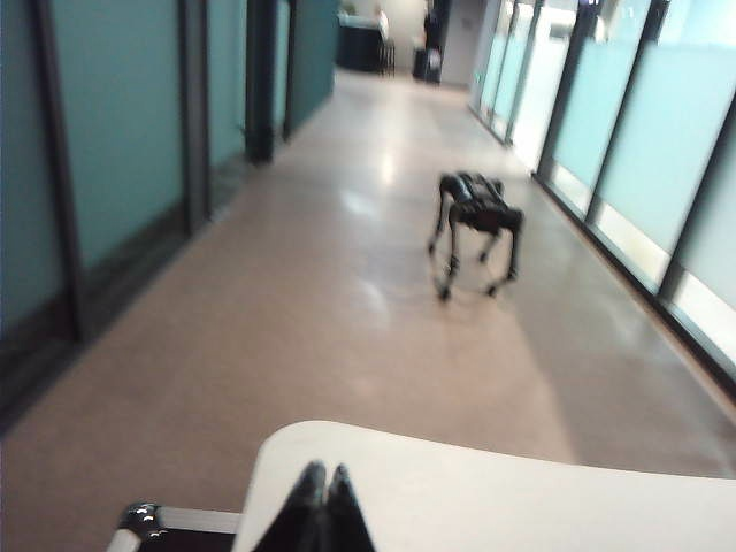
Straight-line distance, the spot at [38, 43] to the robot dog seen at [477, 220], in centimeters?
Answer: 148.0 cm
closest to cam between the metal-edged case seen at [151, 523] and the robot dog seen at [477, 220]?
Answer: The metal-edged case
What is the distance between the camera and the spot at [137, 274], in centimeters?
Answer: 193.0 cm
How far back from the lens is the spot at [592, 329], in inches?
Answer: 84.8 in
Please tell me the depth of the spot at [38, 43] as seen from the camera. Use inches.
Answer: 46.9 in
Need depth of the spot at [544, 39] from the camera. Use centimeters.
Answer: 430.5 cm
